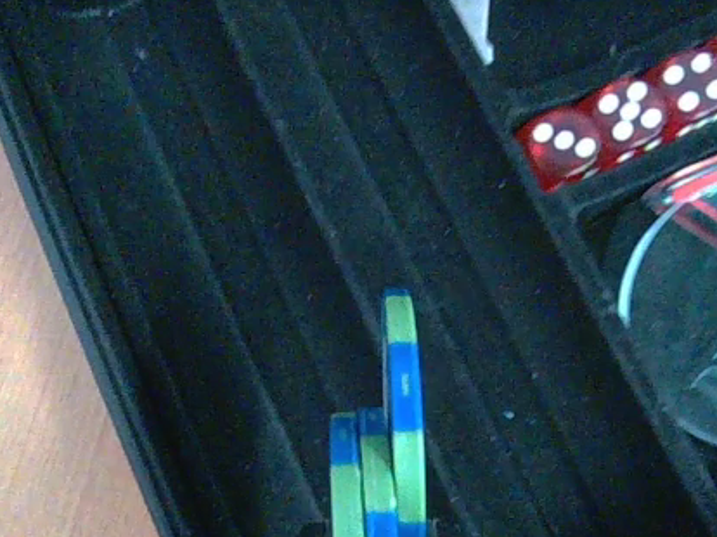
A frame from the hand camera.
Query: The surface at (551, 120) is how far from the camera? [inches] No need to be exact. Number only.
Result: 6
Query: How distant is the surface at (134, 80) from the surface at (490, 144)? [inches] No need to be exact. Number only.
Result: 4
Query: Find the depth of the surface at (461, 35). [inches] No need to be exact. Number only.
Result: 6
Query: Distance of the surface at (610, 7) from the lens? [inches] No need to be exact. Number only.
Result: 7
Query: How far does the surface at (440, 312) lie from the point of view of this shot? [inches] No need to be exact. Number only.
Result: 6
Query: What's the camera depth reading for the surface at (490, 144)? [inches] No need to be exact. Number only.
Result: 6
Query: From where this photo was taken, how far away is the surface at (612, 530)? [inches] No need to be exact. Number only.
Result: 6
